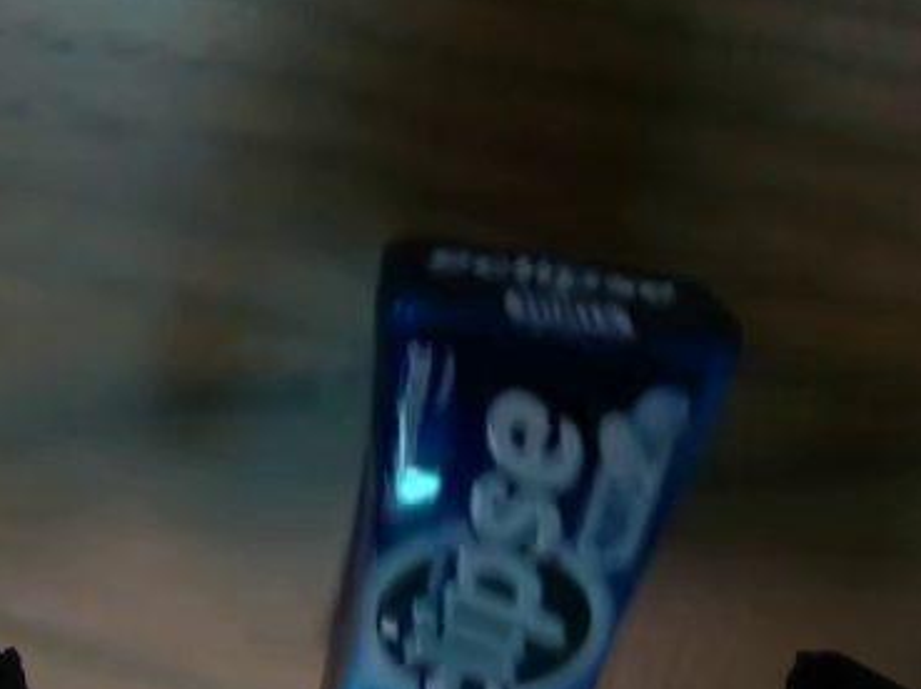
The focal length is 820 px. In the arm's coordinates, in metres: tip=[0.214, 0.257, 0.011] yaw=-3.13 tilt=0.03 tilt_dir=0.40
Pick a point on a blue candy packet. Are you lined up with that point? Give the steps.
Blue candy packet: pixel (530, 545)
Spot straight below the gripper: (415, 644)
Gap right in the image: about 0.012 m
Gap up in the image: about 0.016 m
Image right, in the arm's axes = (cos(yaw), sin(yaw)) = (cos(-3.13), sin(-3.13)) = (-1.000, -0.012)
Image up, in the arm's axes = (-sin(yaw), cos(yaw)) = (0.012, -1.000)
Move = gap right * image right + gap up * image up = 0.012 * (-1.000, -0.012) + 0.016 * (0.012, -1.000) = (-0.012, -0.016) m
Target = tip + move = (0.214, 0.257) + (-0.012, -0.016) = (0.202, 0.241) m
Length of the move = sqrt((-0.012)^2 + (-0.016)^2) = 0.02000 m
Lined up (within 0.02 m)? 0.02000 >= 0.02, so no
